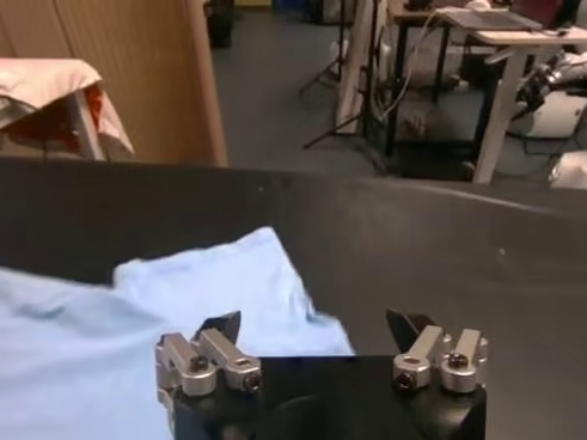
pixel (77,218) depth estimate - 18.3 in
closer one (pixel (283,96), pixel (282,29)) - pixel (283,96)
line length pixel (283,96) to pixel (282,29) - 98.5 in
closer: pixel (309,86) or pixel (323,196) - pixel (323,196)
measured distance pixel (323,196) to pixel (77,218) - 11.6 in
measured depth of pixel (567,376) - 11.3 in
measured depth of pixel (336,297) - 14.0 in
